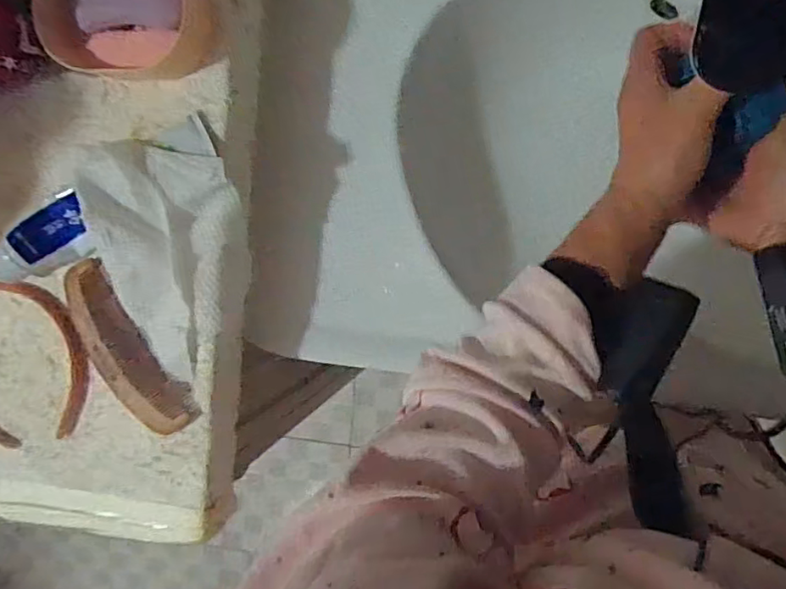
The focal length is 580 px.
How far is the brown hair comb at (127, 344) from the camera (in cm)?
46.6
